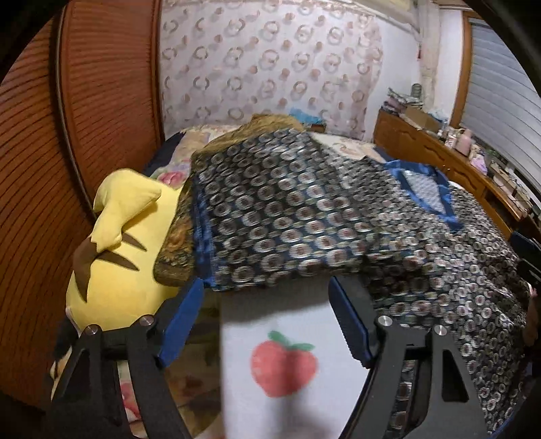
Looking at this photo, what's the depth of the yellow plush toy?
About 29.9 cm
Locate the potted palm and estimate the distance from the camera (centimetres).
Potted palm not found
